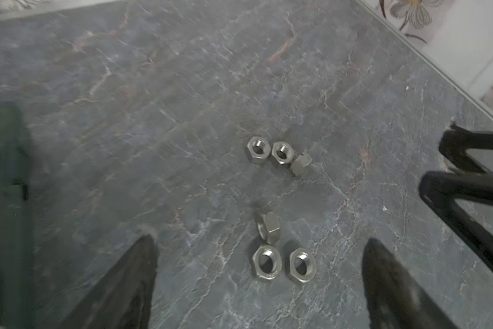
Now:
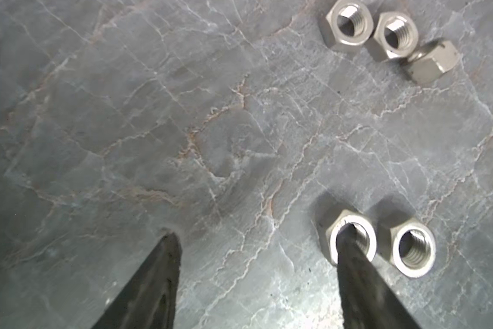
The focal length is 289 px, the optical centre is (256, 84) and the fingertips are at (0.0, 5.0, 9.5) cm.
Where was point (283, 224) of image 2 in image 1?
[229, 260]
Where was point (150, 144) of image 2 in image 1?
[154, 216]
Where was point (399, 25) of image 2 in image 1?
[283, 148]
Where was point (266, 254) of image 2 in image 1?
[220, 279]
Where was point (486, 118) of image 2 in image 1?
[340, 195]
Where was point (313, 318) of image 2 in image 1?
[250, 321]
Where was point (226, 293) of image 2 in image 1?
[196, 305]
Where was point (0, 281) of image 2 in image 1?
[60, 302]
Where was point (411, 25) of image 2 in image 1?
[289, 147]
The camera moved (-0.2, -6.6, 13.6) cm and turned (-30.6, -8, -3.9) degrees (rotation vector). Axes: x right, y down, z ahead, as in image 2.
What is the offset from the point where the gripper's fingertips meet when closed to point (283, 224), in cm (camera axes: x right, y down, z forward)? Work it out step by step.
In image 1: (229, 260)
Lens distortion: small
With the camera's turn undone = (229, 260) rotated by (30.6, 8, 3.9) degrees = (266, 87)
Shift in y = 87 - 224 = -137 px
Pixels from centre = 87 - 84 = 3 px
Depth = (focal length * move down - pixels from centre * move ahead) / shift = (289 * (-6.6) - 3 * 13.6) / (-137) = (-1907.4 - 40.8) / (-137) = -1948.2 / (-137) = 14.2 cm
Right of the camera ≈ 1.3 cm
Down from the camera ≈ 6.5 cm
Offset = (right, down, depth) - fingertips = (1.3, 6.5, 14.2) - (0.0, 5.0, 9.5) = (1.3, 1.5, 4.7) cm
Between the fingers? no
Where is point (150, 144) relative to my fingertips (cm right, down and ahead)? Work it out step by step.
In image 1: (154, 216)
Lens distortion: small, but non-square pixels can throw off triangulation
Depth ≈ 13.1 cm
Right of the camera ≈ -4.8 cm
Down from the camera ≈ 2.5 cm
Offset = (right, down, depth) - fingertips = (-4.8, 2.5, 13.1) - (0.0, 5.0, 9.5) = (-4.8, -2.5, 3.6) cm
Between the fingers? no
